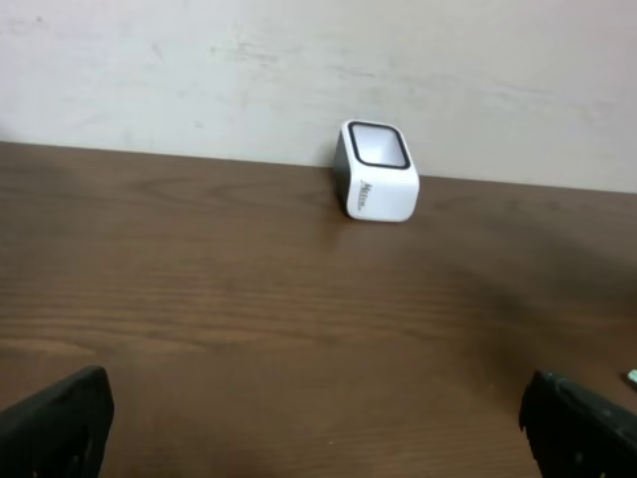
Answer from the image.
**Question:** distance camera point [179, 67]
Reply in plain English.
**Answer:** From where the picture was taken, point [179, 67] is about 20.8 in away.

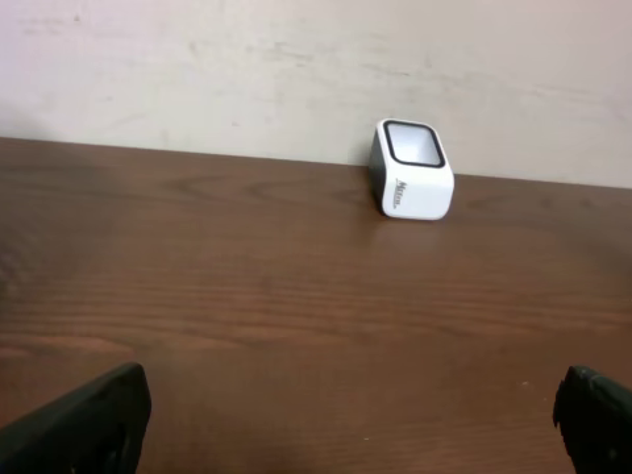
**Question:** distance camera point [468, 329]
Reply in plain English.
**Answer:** From where the picture was taken, point [468, 329] is about 14.5 in away.

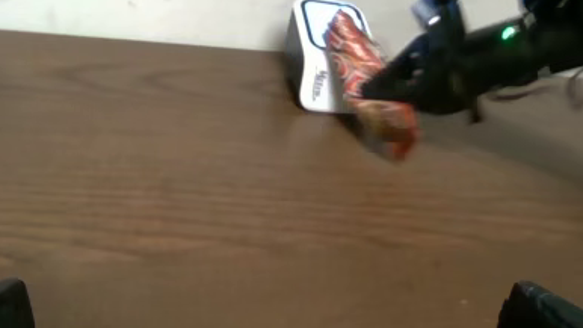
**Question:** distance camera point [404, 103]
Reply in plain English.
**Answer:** From where the picture was taken, point [404, 103] is about 17.9 in away.

